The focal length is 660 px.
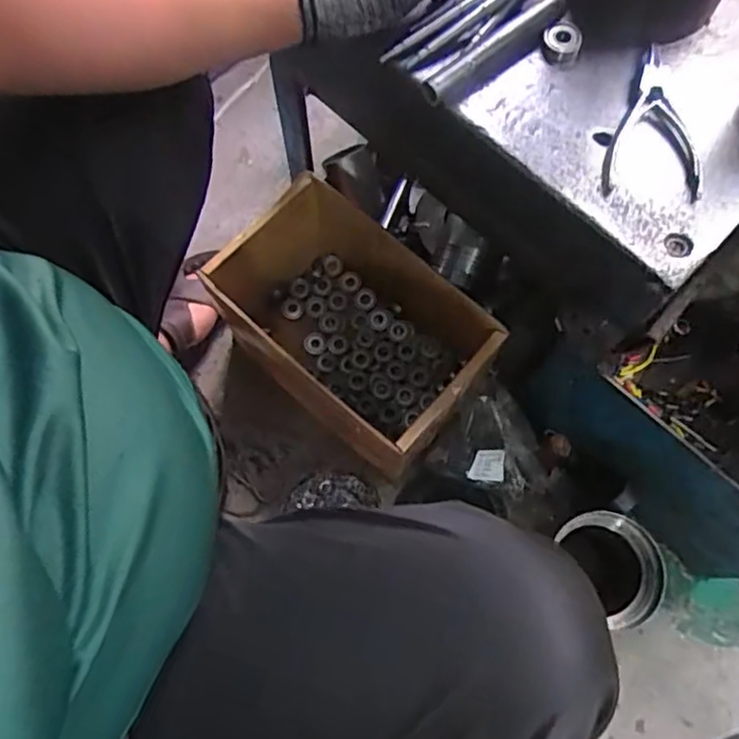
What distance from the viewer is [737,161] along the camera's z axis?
1.665 ft

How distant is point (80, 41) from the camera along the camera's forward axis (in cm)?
43.6

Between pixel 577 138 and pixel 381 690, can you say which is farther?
pixel 577 138

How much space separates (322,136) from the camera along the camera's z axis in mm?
1088

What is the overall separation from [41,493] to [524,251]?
0.430 m

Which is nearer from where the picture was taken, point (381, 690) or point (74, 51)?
point (381, 690)

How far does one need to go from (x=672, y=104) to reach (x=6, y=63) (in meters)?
0.486

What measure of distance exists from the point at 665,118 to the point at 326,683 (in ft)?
1.567

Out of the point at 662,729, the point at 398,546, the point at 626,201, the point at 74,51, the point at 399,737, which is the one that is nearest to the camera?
the point at 399,737

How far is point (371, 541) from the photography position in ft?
1.331

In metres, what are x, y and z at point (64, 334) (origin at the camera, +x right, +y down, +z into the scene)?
(-0.171, -0.020, 0.368)

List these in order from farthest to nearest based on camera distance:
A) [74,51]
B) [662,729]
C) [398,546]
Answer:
[662,729] > [74,51] > [398,546]

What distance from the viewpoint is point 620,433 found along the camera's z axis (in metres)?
0.722

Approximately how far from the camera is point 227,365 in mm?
948

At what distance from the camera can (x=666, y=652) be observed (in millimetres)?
826

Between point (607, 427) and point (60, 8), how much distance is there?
63.5 centimetres

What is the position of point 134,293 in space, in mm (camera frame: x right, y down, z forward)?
(-200, -64, 556)

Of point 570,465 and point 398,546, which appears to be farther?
point 570,465

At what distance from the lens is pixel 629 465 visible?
0.742m

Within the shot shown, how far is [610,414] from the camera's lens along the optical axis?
28.34 inches

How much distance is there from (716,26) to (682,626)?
685mm

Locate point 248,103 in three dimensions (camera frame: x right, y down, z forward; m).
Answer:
(-0.201, -0.443, 1.090)

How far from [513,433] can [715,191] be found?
368 mm
